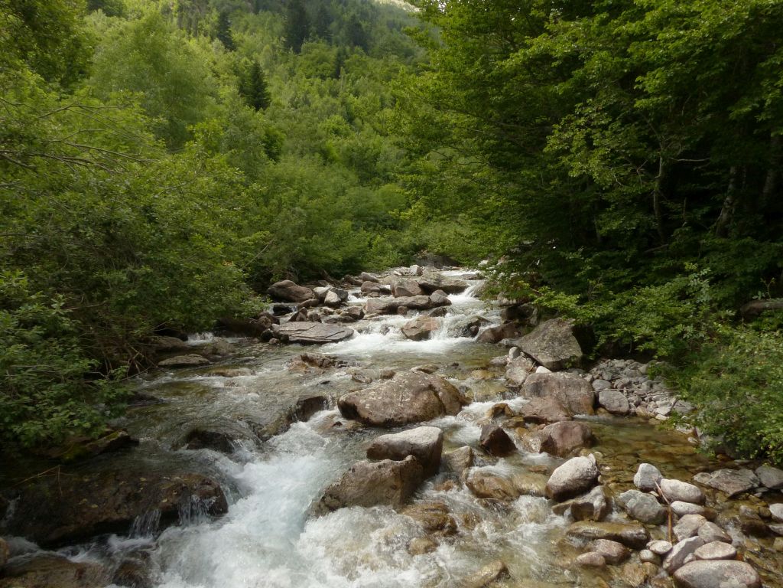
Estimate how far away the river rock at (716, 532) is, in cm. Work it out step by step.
Edges: (698, 535), (729, 536)
Physical span ≈ 32.2 cm
Span in pixels = √((729 - 698)² + (536 - 535)²) = 31 px
Focal length ≈ 430 px
Distance = focal length · physical span / span in pixels = 430 · 32.2 / 31 = 446.6 cm
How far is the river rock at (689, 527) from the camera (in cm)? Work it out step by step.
Edges: (673, 530), (707, 520)
Physical span ≈ 37.5 cm
Span in pixels = √((707 - 673)² + (530 - 520)²) = 35 px
Distance = focal length · physical span / span in pixels = 430 · 37.5 / 35 = 460.7 cm
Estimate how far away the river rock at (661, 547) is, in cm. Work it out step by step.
Edges: (646, 546), (672, 548)
Physical span ≈ 26.4 cm
Span in pixels = √((672 - 646)² + (548 - 546)²) = 26 px
Distance = focal length · physical span / span in pixels = 430 · 26.4 / 26 = 436.6 cm
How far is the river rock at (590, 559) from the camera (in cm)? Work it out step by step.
Edges: (575, 559), (605, 559)
Physical span ≈ 30.8 cm
Span in pixels = 605 - 575 = 30 px
Distance = focal length · physical span / span in pixels = 430 · 30.8 / 30 = 441.5 cm
